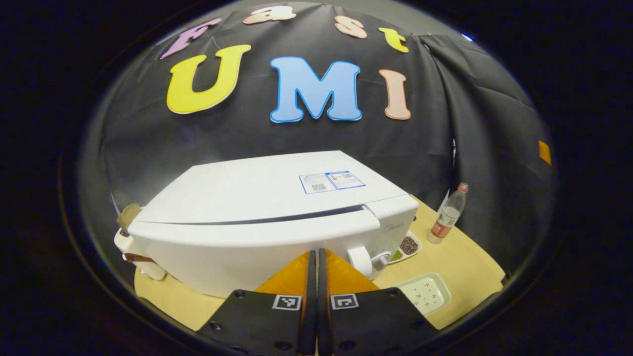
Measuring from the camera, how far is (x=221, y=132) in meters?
0.456

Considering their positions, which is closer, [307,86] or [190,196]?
[190,196]

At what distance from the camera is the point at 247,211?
0.162 metres

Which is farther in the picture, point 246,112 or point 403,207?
point 246,112

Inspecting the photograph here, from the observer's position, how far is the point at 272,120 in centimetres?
50.1

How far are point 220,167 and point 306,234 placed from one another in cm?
28.2

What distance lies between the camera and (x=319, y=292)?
0.246ft

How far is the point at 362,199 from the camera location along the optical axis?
0.187m

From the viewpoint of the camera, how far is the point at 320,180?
0.239 m

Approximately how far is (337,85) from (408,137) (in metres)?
0.439

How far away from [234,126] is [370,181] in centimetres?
48.6

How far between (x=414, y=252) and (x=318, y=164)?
38.5 centimetres

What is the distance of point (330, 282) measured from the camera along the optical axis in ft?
0.288

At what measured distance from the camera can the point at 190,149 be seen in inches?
16.61

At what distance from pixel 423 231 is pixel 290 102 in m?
0.688

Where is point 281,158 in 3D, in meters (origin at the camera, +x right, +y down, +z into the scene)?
(-0.078, -0.059, 0.350)

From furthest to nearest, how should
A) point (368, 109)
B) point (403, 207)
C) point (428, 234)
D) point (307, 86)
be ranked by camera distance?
point (368, 109)
point (307, 86)
point (428, 234)
point (403, 207)

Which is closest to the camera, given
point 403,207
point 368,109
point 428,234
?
point 403,207

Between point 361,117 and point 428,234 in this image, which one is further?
point 361,117

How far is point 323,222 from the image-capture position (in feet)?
0.493

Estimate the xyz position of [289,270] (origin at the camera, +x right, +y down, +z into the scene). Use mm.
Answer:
(-21, 78, 104)

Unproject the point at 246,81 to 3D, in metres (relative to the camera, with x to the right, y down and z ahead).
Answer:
(-0.244, -0.398, 0.408)

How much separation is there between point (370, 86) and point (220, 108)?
59.9 centimetres
